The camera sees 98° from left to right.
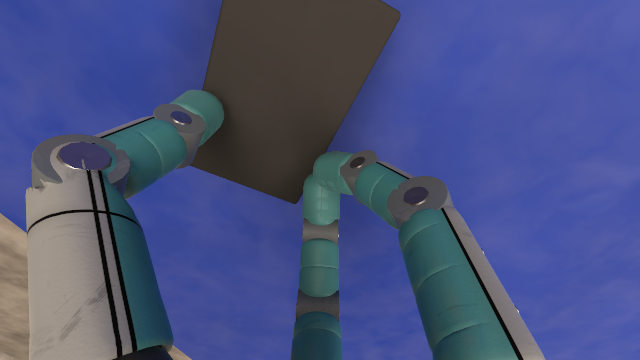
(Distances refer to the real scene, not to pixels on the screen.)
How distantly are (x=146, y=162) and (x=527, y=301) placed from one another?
343 millimetres

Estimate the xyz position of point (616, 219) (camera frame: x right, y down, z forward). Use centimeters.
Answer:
(21.9, 2.9, 20.8)

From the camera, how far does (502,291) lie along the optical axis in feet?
0.180

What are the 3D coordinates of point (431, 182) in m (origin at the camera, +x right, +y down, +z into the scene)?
(0.033, 0.001, 0.083)

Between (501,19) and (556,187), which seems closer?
(501,19)

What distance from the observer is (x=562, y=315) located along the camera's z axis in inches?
11.35

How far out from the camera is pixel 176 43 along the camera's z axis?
14.5cm

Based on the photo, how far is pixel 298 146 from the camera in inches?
5.15

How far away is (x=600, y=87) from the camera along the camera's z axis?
0.497ft

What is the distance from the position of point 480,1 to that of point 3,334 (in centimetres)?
359.5

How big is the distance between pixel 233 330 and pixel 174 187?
214 mm

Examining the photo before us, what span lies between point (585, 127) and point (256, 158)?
191 millimetres

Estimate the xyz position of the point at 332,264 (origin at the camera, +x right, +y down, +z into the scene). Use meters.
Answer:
(0.005, 0.037, 0.123)

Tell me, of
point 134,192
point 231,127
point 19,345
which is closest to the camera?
point 134,192

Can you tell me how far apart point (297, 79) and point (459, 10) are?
0.087 metres

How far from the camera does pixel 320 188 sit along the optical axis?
12.9cm

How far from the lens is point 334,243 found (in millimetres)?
128

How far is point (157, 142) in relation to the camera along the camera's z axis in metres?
0.081

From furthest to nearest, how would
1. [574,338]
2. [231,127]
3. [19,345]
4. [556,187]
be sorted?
[19,345] > [574,338] > [556,187] > [231,127]

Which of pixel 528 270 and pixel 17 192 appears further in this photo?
pixel 528 270

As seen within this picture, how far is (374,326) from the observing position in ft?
1.030

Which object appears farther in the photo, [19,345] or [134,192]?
[19,345]

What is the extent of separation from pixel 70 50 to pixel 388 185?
179 millimetres
